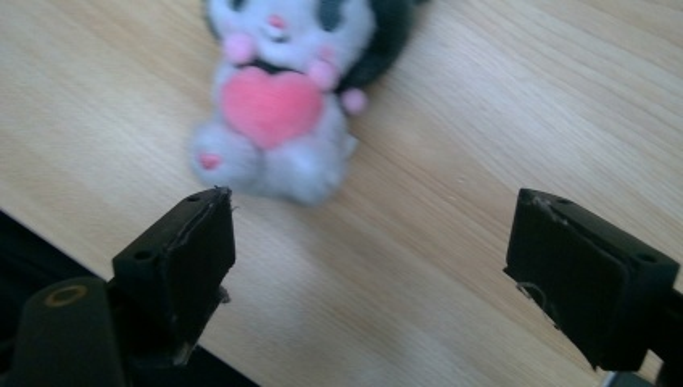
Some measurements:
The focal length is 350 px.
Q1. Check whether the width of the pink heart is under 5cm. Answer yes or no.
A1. yes

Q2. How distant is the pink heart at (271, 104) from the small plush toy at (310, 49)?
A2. approximately 2.1cm

